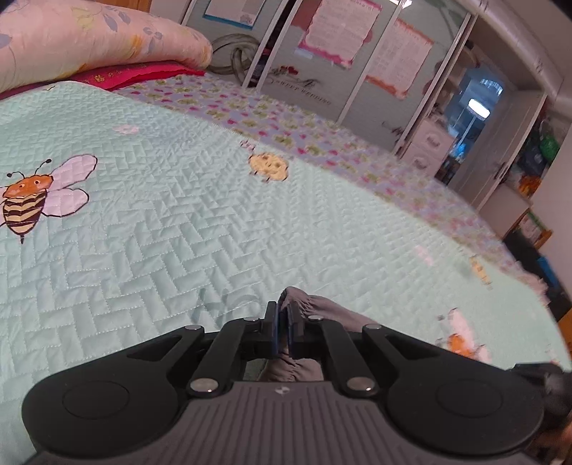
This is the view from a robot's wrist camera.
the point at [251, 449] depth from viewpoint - 46 mm
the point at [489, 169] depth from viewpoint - 2055 mm
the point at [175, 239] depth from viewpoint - 246 mm
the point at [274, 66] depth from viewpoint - 1732 mm
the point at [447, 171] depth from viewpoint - 3019 mm
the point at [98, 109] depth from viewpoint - 371 mm
